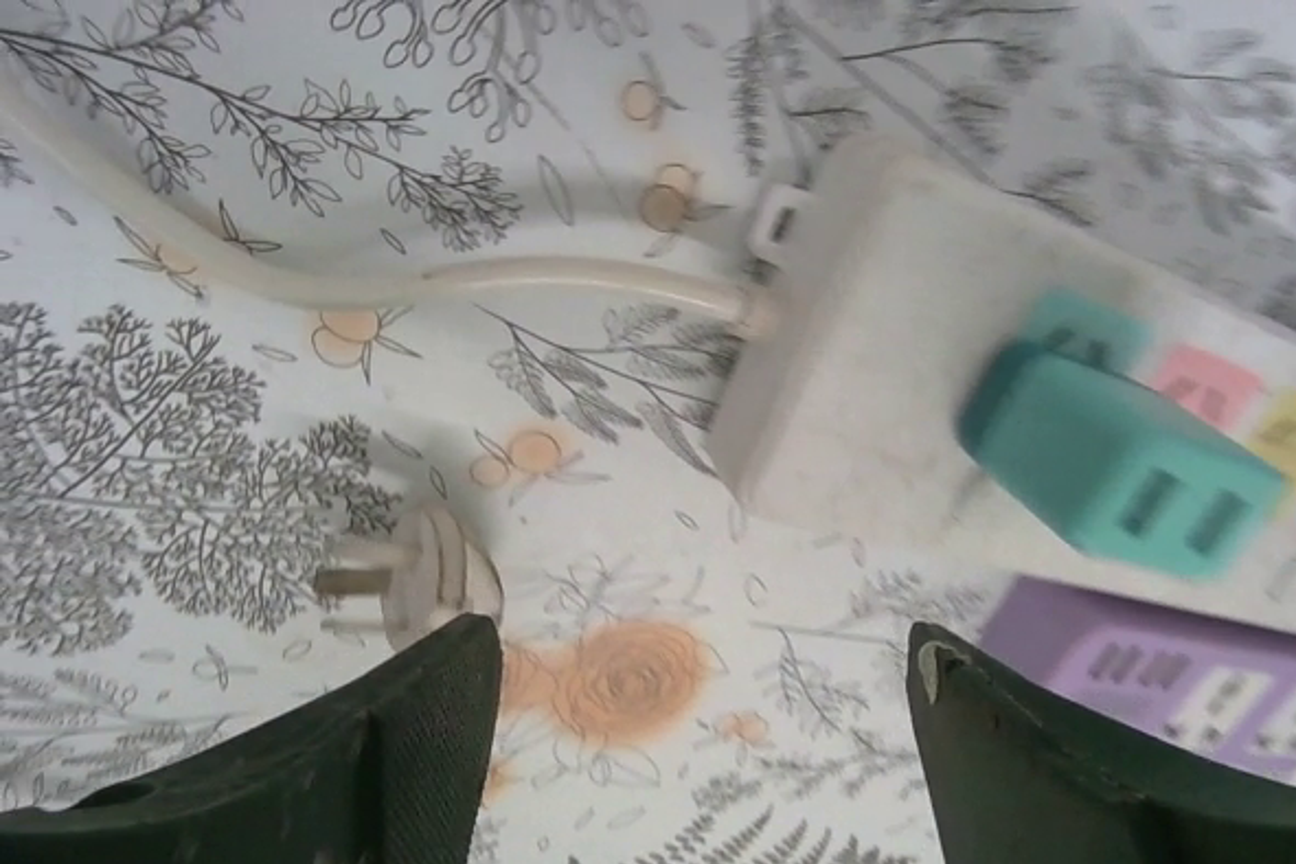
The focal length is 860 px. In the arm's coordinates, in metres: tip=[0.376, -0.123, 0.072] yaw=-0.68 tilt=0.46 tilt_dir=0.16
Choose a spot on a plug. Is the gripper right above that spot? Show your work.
Plug: pixel (426, 575)
Where the gripper would land: (614, 473)
Error right in the picture: about -0.045 m
Error up in the picture: about -0.005 m
Picture right, in the arm's axes = (cos(yaw), sin(yaw)) = (cos(-0.68), sin(-0.68)) = (0.778, -0.629)
Picture up, in the arm's axes = (-sin(yaw), cos(yaw)) = (0.629, 0.778)
Move = error right * picture right + error up * picture up = -0.045 * (0.778, -0.629) + (-0.005) * (0.629, 0.778) = (-0.038, 0.024) m
New position = tip + move = (0.376, -0.123) + (-0.038, 0.024) = (0.338, -0.099) m
Distance to move = sqrt((-0.038)^2 + 0.024^2) = 0.045 m
Lined up (within 0.02 m)? 0.045 >= 0.02, so no
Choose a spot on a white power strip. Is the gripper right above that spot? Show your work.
White power strip: pixel (913, 268)
Where the gripper would land: (614, 473)
Error right in the picture: about 0.053 m
Error up in the picture: about 0.052 m
Picture right, in the arm's axes = (cos(yaw), sin(yaw)) = (cos(-0.68), sin(-0.68)) = (0.778, -0.629)
Picture up, in the arm's axes = (-sin(yaw), cos(yaw)) = (0.629, 0.778)
Move = error right * picture right + error up * picture up = 0.053 * (0.778, -0.629) + 0.052 * (0.629, 0.778) = (0.074, 0.007) m
New position = tip + move = (0.376, -0.123) + (0.074, 0.007) = (0.450, -0.116) m
Distance to move = sqrt(0.074^2 + 0.007^2) = 0.074 m
Lined up (within 0.02 m)? 0.074 >= 0.02, so no
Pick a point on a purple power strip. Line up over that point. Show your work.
Purple power strip: pixel (1259, 700)
Where the gripper would land: (614, 473)
Error right in the picture: about 0.209 m
Error up in the picture: about -0.105 m
Picture right, in the arm's axes = (cos(yaw), sin(yaw)) = (cos(-0.68), sin(-0.68)) = (0.778, -0.629)
Picture up, in the arm's axes = (-sin(yaw), cos(yaw)) = (0.629, 0.778)
Move = error right * picture right + error up * picture up = 0.209 * (0.778, -0.629) + (-0.105) * (0.629, 0.778) = (0.097, -0.213) m
New position = tip + move = (0.376, -0.123) + (0.097, -0.213) = (0.473, -0.336) m
Distance to move = sqrt(0.097^2 + (-0.213)^2) = 0.234 m
Lined up to begin with (within 0.02 m)? 0.234 >= 0.02, so no
